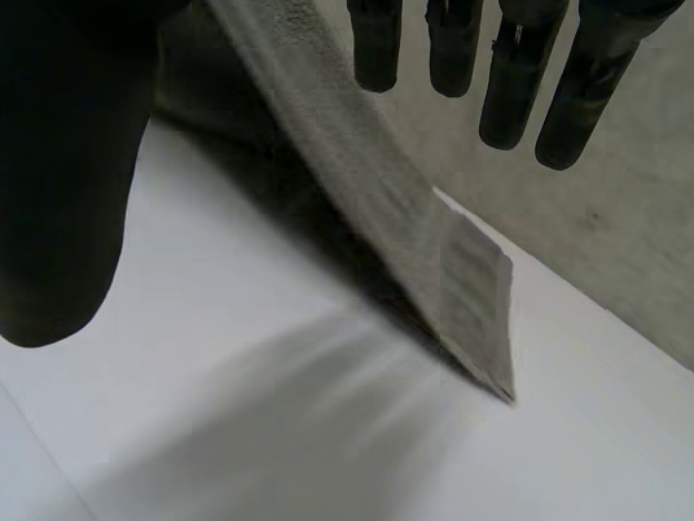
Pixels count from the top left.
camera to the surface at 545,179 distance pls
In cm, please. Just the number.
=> 58.2
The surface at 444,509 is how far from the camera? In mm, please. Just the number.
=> 263
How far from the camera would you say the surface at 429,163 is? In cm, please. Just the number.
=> 65.8
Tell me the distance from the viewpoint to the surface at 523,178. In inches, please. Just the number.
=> 23.4
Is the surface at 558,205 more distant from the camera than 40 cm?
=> yep
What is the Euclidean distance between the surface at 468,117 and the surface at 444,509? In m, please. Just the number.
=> 0.479
